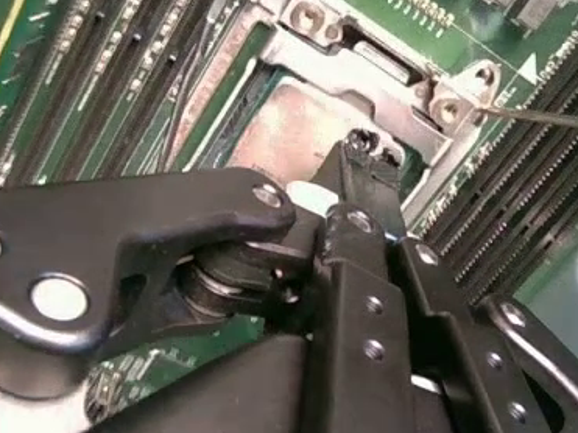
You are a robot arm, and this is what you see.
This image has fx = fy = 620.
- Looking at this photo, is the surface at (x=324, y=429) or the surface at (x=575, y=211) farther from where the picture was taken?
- The surface at (x=575, y=211).
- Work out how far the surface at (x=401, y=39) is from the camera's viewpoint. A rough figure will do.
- Around 165mm.
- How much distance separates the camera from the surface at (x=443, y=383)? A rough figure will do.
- Around 94mm.
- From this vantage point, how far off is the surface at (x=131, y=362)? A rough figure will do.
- Around 211mm.
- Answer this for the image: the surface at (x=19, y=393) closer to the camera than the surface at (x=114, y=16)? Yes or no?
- Yes.
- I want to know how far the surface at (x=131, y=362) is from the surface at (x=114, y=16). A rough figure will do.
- Around 114mm.
